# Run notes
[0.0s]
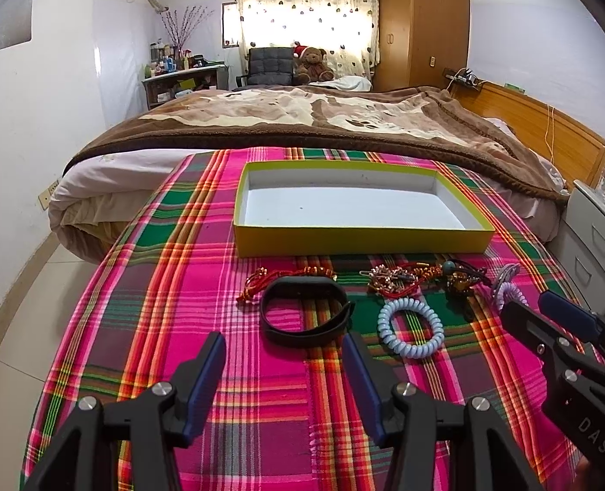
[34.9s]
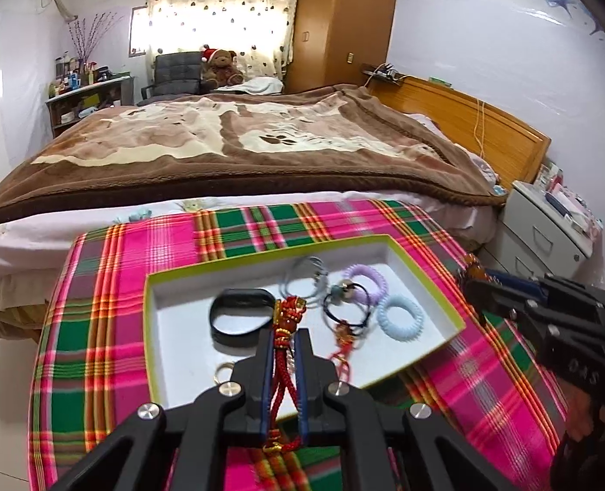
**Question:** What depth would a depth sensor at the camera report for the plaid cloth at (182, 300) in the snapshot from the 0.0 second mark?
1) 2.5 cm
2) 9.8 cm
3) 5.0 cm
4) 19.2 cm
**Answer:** 4) 19.2 cm

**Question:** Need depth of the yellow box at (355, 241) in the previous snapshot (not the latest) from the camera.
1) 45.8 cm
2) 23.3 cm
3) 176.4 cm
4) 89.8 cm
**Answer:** 2) 23.3 cm

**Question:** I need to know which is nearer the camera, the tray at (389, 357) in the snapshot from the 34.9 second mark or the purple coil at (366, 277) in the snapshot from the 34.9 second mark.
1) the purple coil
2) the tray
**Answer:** 2) the tray

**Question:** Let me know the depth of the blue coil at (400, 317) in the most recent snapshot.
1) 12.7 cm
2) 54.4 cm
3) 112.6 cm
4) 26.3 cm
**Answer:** 4) 26.3 cm

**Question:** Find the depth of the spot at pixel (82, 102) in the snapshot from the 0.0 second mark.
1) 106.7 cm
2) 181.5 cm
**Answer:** 1) 106.7 cm

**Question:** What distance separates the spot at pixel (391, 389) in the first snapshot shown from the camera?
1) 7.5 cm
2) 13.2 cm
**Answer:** 1) 7.5 cm

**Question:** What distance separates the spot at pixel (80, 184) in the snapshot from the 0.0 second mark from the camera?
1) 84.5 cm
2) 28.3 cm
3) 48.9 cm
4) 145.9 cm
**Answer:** 3) 48.9 cm

